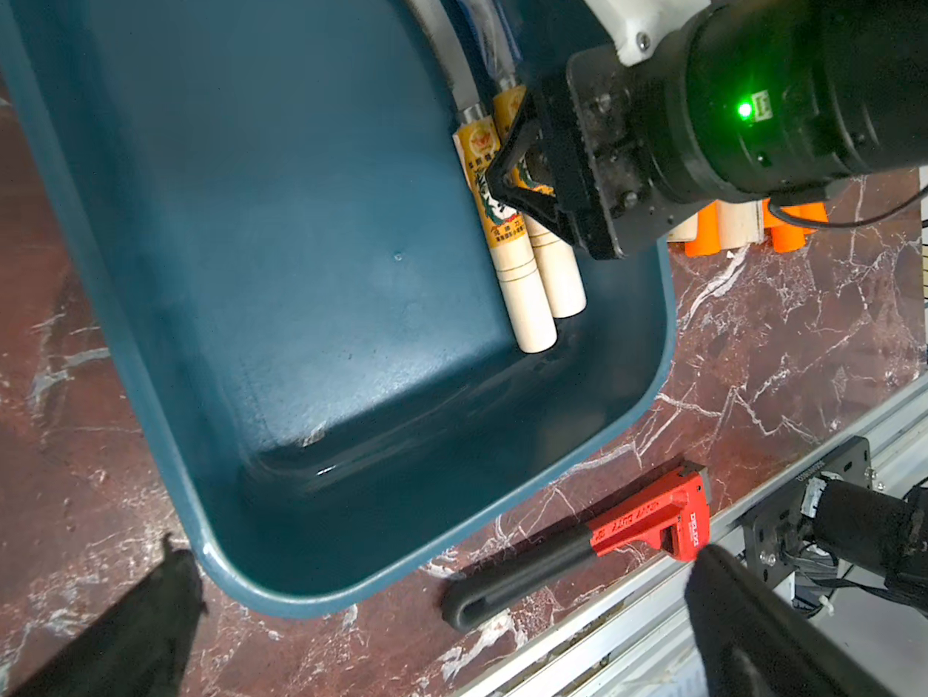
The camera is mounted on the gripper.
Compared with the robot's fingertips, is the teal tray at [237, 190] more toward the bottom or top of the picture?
top

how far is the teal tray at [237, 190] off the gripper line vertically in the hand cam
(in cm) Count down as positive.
-2.2

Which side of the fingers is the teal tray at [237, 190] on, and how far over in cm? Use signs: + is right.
-9.4

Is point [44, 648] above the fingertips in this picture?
no

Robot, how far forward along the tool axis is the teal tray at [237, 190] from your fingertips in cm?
15.8

